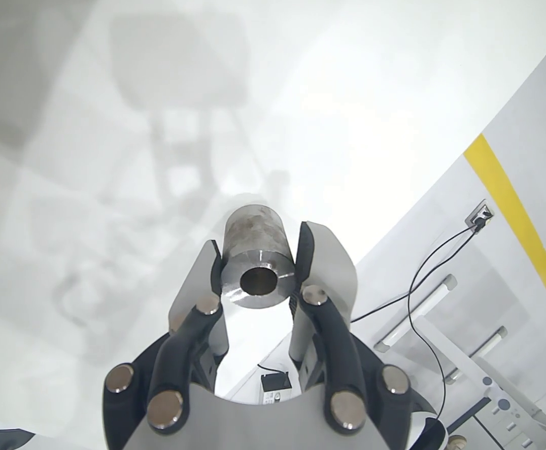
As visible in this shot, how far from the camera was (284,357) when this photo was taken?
3.552ft

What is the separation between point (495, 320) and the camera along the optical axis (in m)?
1.32

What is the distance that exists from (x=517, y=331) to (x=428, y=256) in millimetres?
1050

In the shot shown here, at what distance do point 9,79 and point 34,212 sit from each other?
0.246 feet

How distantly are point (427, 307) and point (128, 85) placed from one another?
1.32 metres

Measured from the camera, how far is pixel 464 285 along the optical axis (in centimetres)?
115.1

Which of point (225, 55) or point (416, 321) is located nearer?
point (225, 55)

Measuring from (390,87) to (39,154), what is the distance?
0.22 m

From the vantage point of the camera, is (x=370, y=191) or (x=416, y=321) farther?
(x=416, y=321)

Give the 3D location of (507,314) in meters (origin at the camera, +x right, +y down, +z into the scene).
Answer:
(1.307, 0.506, 1.328)

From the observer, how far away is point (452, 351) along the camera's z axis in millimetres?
922

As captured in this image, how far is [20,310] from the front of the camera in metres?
0.16

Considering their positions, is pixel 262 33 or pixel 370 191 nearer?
pixel 262 33

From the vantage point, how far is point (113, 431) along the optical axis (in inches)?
2.34

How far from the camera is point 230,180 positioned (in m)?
0.16

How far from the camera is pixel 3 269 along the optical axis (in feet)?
0.49

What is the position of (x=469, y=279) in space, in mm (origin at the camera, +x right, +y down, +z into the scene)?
(917, 264, 1145)
